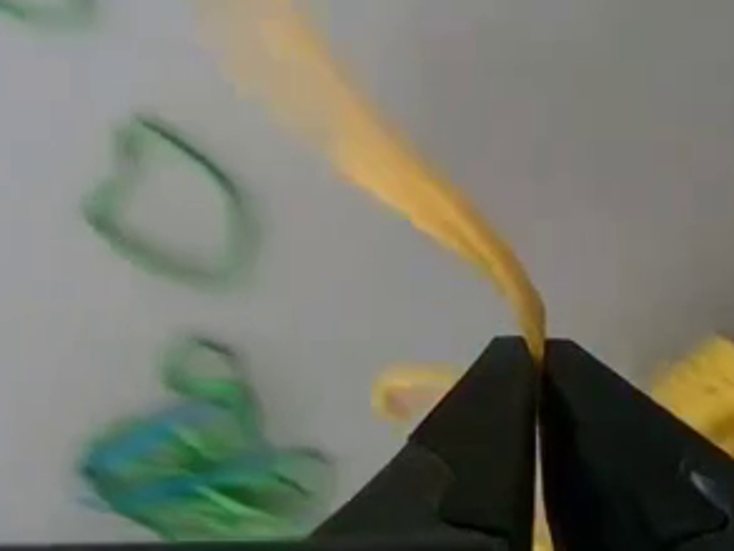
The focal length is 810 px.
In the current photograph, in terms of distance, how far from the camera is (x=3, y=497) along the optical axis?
0.36m

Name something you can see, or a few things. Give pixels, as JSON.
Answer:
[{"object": "yellow rubber band", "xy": [329, 91]}]

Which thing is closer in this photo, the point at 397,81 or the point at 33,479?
the point at 397,81

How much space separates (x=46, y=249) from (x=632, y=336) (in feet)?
0.75

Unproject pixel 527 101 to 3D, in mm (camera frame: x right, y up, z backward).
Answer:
(58, 63, -286)

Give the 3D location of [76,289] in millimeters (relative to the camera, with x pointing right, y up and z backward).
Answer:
(-108, -5, -320)

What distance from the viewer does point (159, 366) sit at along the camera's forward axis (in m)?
0.33

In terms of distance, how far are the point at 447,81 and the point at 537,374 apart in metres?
0.21

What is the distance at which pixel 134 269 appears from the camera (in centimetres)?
31.6

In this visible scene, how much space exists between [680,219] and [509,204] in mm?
67

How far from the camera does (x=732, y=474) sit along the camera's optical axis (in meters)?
0.07

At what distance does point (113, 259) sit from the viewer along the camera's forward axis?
31.5 centimetres

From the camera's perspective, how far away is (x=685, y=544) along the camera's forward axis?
0.183ft

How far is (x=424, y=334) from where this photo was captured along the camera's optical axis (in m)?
0.32

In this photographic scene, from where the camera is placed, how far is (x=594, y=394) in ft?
0.28

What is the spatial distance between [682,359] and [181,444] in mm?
209

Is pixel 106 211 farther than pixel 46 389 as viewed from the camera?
No

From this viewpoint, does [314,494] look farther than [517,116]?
Yes
